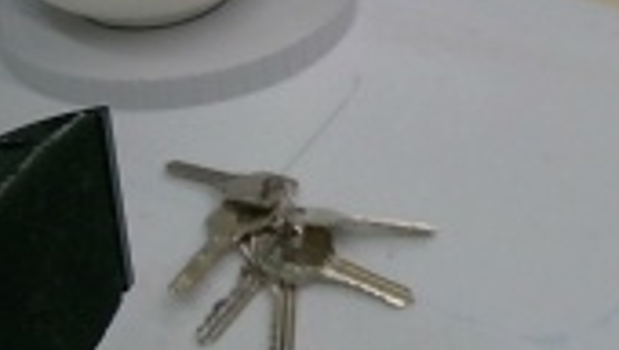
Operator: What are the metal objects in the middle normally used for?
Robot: They are keys, normally used for opening and closing locks.
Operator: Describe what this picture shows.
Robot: A bunch of metal keys lies on a white surface, with a dark object at the left edge and part of a round white base at the top.
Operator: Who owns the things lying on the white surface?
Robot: The photo can't tell.
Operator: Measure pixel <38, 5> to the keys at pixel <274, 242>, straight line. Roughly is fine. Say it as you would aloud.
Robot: Eighteen centimetres
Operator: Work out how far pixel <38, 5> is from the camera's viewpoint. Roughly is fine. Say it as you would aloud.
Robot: Thirty-seven centimetres
